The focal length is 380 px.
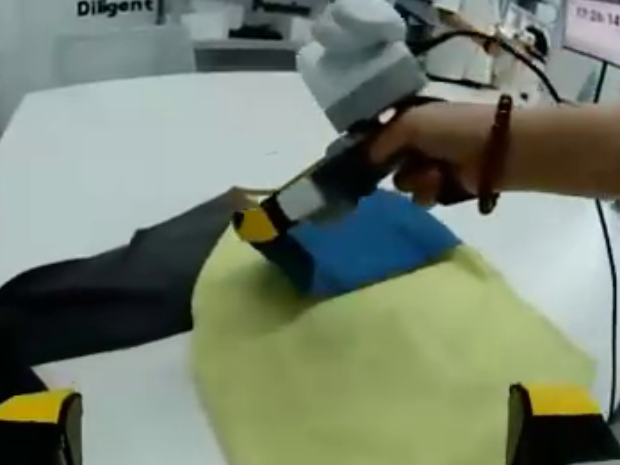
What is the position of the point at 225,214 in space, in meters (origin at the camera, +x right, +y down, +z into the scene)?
(-0.099, -0.021, 0.436)

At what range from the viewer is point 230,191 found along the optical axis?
0.48 metres

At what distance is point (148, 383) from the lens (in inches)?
9.77

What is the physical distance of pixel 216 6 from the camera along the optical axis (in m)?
2.05

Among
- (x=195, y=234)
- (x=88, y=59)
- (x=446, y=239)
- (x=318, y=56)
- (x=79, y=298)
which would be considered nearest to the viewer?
(x=318, y=56)

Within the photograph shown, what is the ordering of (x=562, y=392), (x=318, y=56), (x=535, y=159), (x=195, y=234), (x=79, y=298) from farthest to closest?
(x=195, y=234) > (x=79, y=298) > (x=318, y=56) > (x=535, y=159) > (x=562, y=392)

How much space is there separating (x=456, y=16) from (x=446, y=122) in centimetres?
159.6

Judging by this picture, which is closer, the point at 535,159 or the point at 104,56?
the point at 535,159

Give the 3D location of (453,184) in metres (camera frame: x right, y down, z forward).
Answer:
(0.094, -0.031, 0.233)

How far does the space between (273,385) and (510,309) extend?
276mm

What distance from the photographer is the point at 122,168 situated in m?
0.50

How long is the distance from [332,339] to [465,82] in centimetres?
174.7

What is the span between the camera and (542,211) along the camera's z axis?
0.61m

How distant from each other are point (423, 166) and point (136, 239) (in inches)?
11.64

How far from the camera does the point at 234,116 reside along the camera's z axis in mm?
729

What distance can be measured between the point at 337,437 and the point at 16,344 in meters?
0.26

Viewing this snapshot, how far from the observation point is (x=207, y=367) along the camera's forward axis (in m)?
0.27

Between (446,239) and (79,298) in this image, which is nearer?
(79,298)

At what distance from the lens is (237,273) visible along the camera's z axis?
36.2cm

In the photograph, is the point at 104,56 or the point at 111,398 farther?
the point at 104,56

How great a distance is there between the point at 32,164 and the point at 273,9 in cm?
266.8

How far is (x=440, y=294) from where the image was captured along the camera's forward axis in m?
0.38

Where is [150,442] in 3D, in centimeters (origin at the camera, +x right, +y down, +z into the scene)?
(-10.4, 14.3, 21.0)
